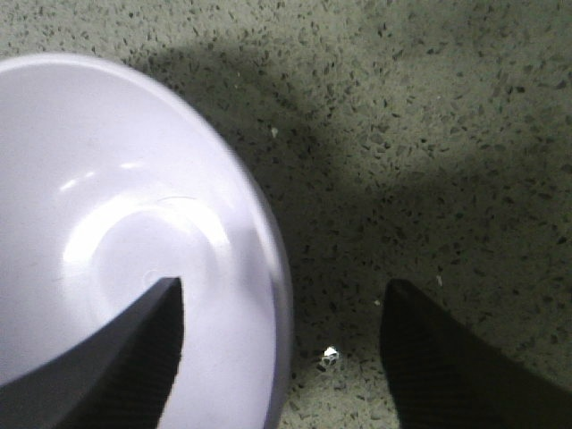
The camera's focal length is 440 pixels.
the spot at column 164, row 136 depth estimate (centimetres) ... 14.6
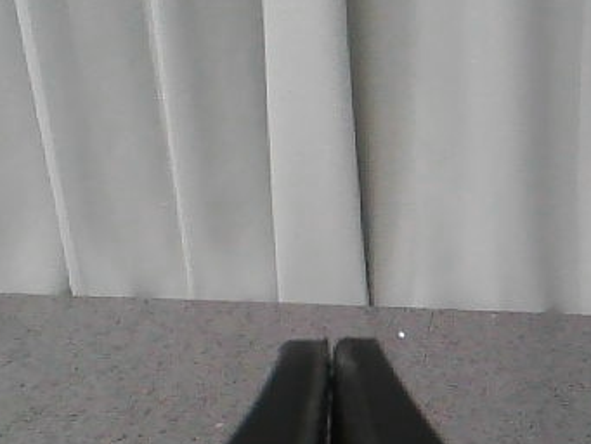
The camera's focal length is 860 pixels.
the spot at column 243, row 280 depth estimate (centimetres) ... 87.4
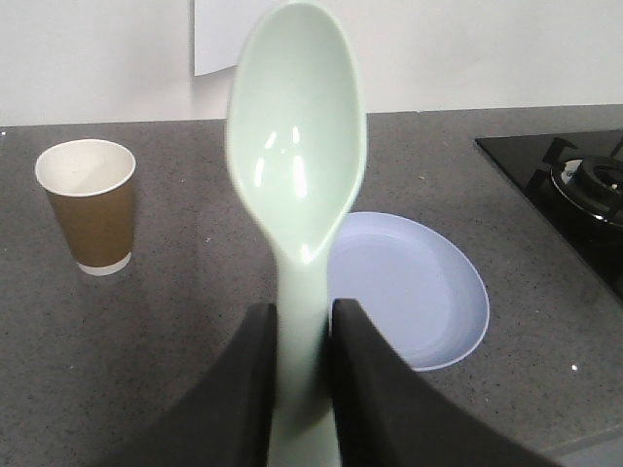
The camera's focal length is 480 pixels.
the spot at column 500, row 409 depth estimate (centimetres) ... 48.2
